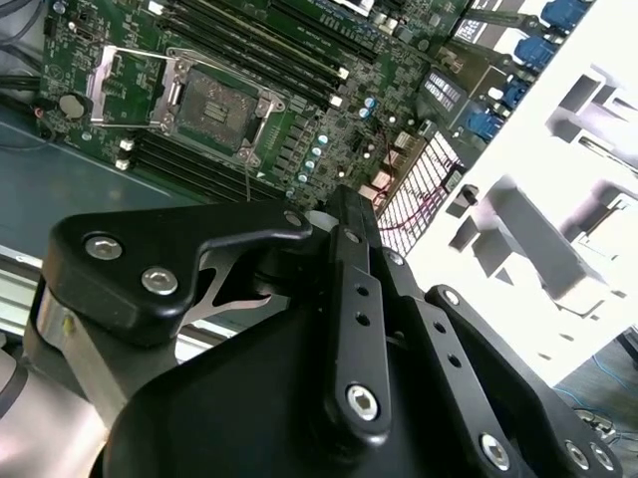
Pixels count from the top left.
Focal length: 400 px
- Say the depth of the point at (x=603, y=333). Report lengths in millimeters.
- 483 millimetres
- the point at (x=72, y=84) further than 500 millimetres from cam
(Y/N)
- N
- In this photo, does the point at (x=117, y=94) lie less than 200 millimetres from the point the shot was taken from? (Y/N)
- N
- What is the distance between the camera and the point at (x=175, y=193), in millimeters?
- 378 millimetres
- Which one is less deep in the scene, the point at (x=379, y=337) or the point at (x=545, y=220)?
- The point at (x=379, y=337)
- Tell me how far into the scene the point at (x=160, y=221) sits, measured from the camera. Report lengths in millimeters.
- 87 millimetres
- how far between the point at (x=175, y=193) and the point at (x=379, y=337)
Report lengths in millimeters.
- 339 millimetres
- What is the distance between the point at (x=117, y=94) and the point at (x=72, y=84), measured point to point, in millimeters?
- 38 millimetres
